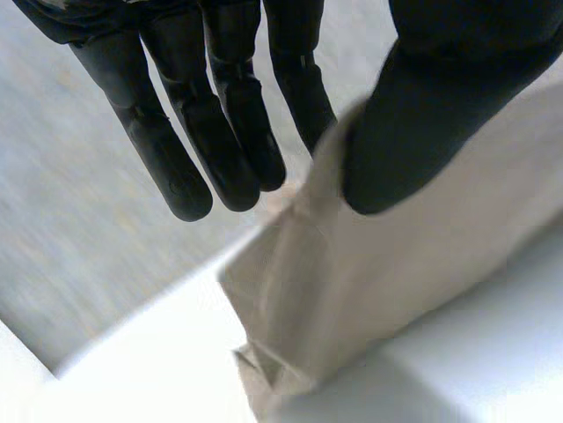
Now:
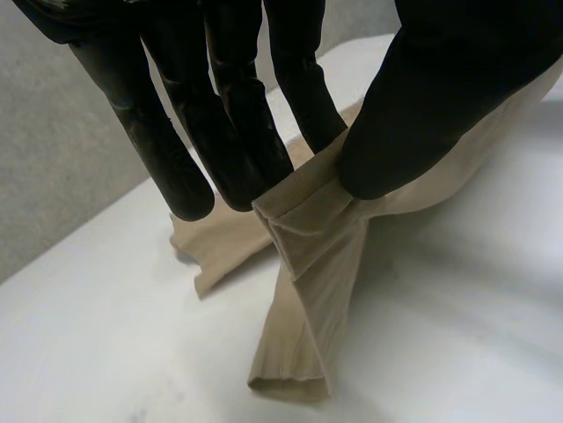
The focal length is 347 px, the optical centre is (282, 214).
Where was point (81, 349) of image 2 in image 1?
out of view
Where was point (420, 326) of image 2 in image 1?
out of view
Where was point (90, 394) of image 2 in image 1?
out of view
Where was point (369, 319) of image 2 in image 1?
out of view
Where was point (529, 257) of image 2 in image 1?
out of view
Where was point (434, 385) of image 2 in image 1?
out of view
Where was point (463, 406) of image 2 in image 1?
out of view
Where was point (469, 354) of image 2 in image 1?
out of view
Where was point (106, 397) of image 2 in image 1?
out of view
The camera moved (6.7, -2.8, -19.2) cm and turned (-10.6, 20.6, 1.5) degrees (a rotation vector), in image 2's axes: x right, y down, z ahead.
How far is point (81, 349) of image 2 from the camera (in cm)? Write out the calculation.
In image 1: out of view, so can't triangulate
Estimated depth: about 43.2 cm
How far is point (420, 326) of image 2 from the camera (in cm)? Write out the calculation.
In image 1: out of view, so can't triangulate
Estimated depth: about 28.6 cm
